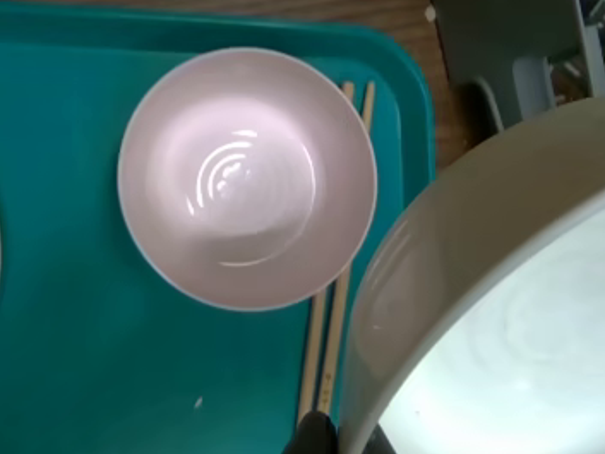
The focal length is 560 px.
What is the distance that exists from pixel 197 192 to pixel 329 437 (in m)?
0.224

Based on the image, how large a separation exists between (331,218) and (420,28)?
0.135 meters

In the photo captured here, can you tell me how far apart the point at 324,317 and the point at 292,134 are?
0.104m

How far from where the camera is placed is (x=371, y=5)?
0.326 metres

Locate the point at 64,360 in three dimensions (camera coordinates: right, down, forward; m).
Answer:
(-0.117, 0.066, 0.281)

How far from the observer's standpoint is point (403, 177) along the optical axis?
330 mm

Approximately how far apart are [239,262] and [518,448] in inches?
7.35

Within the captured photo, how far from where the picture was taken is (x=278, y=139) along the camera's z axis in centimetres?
30.2

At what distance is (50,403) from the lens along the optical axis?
280 mm

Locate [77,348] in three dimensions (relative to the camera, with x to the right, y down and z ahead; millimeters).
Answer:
(-111, 61, 283)

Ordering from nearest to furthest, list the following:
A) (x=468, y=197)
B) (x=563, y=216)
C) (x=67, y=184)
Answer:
1. (x=563, y=216)
2. (x=468, y=197)
3. (x=67, y=184)

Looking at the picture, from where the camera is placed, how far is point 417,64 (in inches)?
13.20

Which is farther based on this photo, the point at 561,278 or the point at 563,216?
the point at 561,278

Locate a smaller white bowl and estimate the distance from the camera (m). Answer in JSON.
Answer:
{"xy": [244, 179], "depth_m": 0.300}

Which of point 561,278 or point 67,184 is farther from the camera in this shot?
point 67,184

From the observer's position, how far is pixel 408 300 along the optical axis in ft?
0.260

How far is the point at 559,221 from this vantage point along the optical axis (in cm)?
6.2

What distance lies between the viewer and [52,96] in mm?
279
